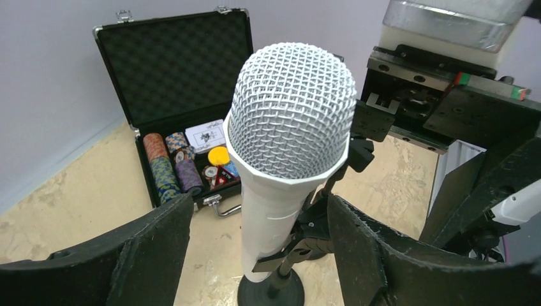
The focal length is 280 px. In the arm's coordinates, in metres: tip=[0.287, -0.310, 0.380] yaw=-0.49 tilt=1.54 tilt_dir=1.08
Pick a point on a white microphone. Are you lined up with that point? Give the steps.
White microphone: pixel (289, 116)
Spot straight below the gripper: (260, 200)
Gap right in the image ~ 0.007 m
Gap up in the image ~ -0.007 m (measured in the arm's xy plane; from this camera angle, the point appears above the landing spot)
Image right, in the arm's axes = (cos(yaw), sin(yaw)) = (cos(-0.49), sin(-0.49)) = (0.882, -0.471)
Image up, in the arm's axes = (-sin(yaw), cos(yaw)) = (0.471, 0.882)
Move = gap right * image right + gap up * image up = 0.007 * (0.882, -0.471) + (-0.007) * (0.471, 0.882) = (0.003, -0.009) m
Target = tip + move = (0.287, -0.310) + (0.003, -0.009) = (0.290, -0.319) m
Length of the move = sqrt(0.003**2 + (-0.009)**2) = 0.009 m
Lined up (within 0.02 m)? 0.009 < 0.02, so yes
